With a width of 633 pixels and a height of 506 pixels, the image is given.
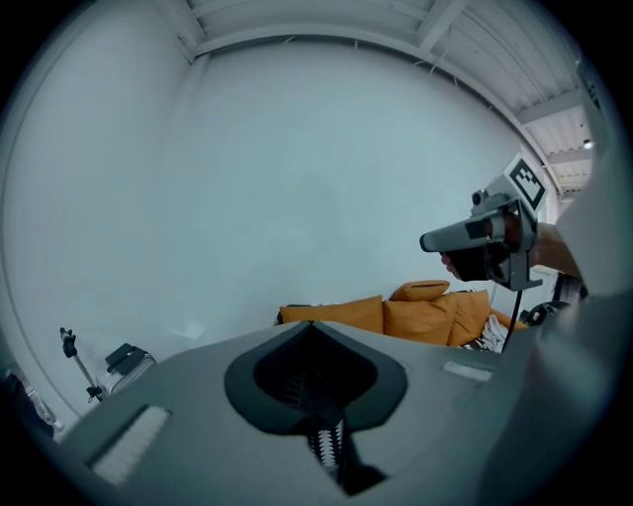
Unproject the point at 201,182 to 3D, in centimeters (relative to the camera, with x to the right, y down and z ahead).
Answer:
(-73.9, -44.6, 77.3)

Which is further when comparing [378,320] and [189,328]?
[189,328]

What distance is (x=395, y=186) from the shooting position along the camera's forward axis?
2.725 feet

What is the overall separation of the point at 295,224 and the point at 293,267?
251 mm

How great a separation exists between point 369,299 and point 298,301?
432 millimetres

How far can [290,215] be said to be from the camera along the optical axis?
0.835 metres

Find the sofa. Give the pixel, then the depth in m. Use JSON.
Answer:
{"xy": [425, 317], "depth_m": 0.710}

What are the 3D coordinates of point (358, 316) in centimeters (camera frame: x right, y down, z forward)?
(22.9, 35.3, 74.6)

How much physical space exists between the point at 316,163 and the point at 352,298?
859 millimetres

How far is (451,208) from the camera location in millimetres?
865

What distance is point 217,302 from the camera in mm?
891

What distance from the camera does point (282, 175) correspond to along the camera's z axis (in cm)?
80.2

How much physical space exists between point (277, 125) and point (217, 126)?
17.24 inches

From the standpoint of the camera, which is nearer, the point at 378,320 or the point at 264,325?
the point at 378,320

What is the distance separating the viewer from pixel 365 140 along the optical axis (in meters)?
0.788

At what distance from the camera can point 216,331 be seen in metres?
0.925

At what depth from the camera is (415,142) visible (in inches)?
31.27
